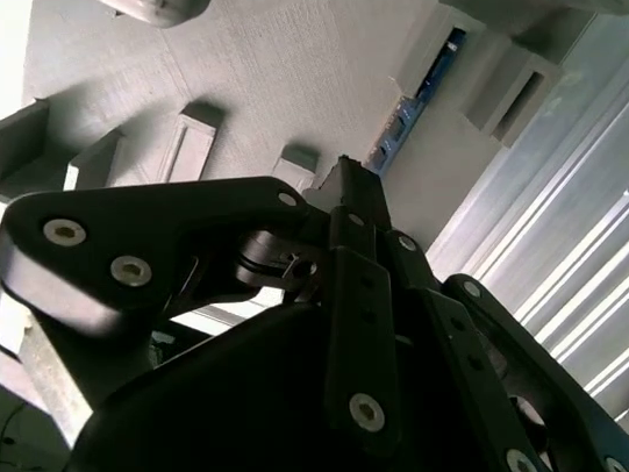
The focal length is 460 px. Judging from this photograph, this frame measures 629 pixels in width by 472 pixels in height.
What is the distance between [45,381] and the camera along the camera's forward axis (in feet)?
0.24

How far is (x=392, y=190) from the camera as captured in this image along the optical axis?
0.728 feet

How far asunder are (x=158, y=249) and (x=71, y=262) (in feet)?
0.05

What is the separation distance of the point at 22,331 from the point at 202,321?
0.674 feet

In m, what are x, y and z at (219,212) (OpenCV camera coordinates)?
(-0.021, -0.005, 0.100)

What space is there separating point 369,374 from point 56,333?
0.162 ft

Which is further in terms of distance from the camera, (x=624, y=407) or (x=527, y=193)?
(x=624, y=407)

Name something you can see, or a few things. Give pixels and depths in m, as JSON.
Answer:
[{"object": "ram", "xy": [416, 108], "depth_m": 0.175}]

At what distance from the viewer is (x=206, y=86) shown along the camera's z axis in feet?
0.65

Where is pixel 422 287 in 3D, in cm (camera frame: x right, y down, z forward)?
(2.6, 1.3, 11.2)

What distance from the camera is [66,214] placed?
80mm

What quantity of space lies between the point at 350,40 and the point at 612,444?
0.16 m

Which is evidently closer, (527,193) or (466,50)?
(466,50)

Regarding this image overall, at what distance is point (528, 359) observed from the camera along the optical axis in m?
0.11

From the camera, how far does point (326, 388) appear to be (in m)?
0.07

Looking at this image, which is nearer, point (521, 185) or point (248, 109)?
point (248, 109)

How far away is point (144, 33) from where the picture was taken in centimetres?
18.6

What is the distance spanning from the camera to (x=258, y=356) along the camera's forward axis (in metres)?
0.08
